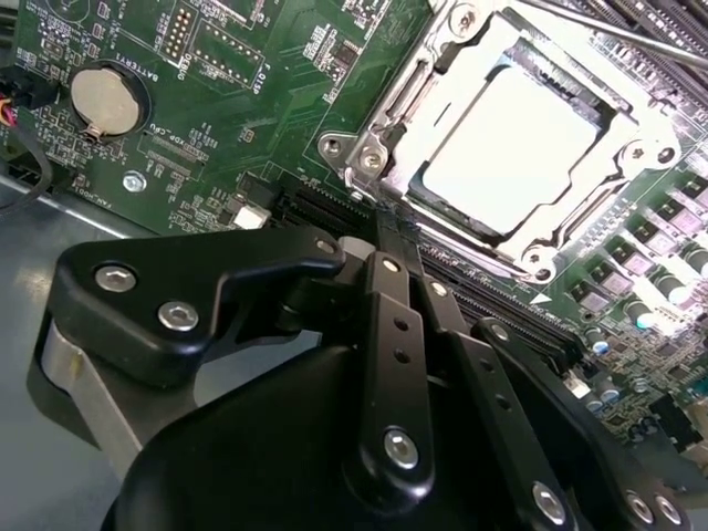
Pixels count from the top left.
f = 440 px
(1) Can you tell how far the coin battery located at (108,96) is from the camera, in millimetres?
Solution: The depth is 130 millimetres.
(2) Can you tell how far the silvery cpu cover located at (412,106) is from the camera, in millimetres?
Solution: The depth is 130 millimetres.
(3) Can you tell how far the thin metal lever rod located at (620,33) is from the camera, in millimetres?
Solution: The depth is 122 millimetres.
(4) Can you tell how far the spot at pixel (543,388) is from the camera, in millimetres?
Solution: The depth is 100 millimetres.
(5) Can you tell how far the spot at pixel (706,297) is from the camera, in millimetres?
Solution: The depth is 173 millimetres.
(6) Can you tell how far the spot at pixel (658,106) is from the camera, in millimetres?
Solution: The depth is 132 millimetres.
